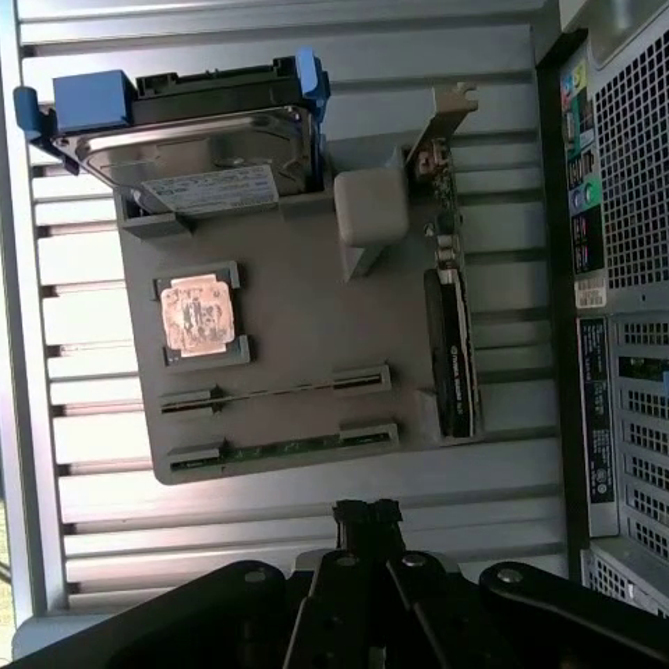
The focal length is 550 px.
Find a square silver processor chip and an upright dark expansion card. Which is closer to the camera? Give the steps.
Square silver processor chip: pixel (198, 314), depth ≈ 34.1 cm
Upright dark expansion card: pixel (453, 350), depth ≈ 28.6 cm
Compare the depths: 28.6 < 34.1
Closer to the camera: upright dark expansion card
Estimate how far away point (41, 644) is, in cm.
33.0
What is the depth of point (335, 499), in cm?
36.0
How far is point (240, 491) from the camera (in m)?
0.360
